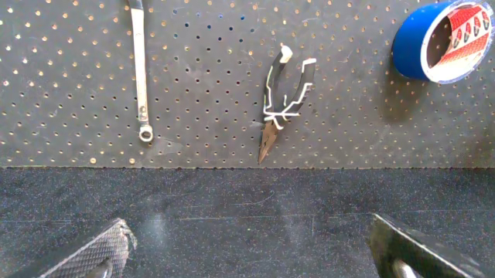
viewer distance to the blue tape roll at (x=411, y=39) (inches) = 12
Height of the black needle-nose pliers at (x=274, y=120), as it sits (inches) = 7
